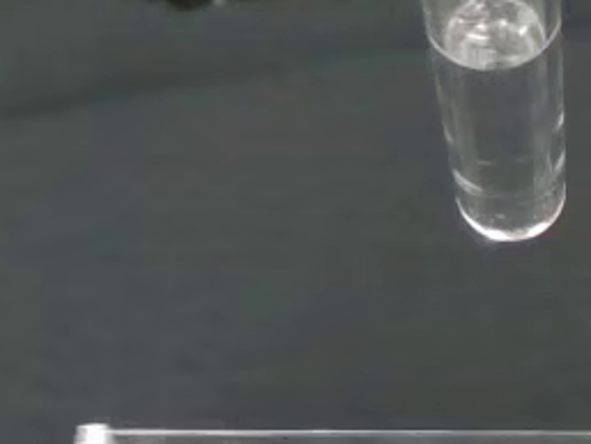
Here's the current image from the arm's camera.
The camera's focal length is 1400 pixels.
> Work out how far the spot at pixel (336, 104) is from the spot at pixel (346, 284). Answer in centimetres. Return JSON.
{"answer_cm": 7.7}
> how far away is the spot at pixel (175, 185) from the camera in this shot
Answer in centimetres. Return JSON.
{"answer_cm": 49.3}
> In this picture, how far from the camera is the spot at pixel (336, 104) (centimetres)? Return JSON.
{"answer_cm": 50.5}
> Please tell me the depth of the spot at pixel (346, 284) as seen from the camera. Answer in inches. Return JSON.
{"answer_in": 18.2}
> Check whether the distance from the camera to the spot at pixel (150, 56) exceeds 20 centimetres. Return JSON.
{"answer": true}
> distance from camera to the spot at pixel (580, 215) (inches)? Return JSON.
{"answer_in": 18.3}
